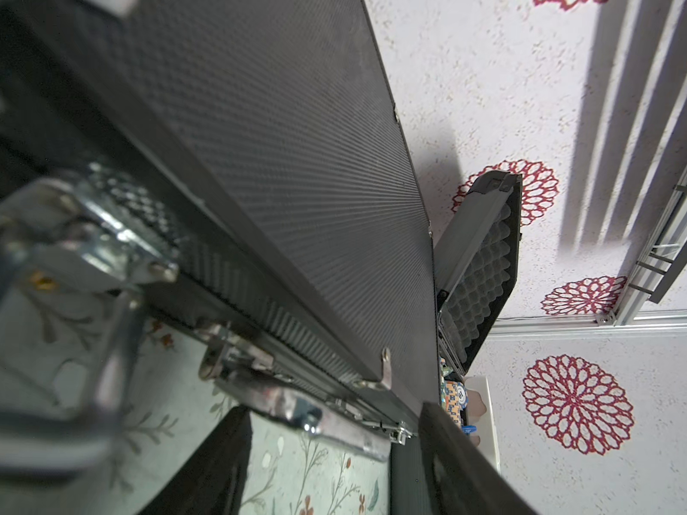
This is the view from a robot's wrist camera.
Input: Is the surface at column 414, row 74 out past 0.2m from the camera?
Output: yes
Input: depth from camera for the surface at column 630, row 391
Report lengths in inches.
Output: 26.6in
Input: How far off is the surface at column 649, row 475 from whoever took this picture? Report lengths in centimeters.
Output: 59.5cm
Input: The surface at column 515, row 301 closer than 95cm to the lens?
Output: yes
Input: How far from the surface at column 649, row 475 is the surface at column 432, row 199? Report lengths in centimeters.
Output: 69.7cm
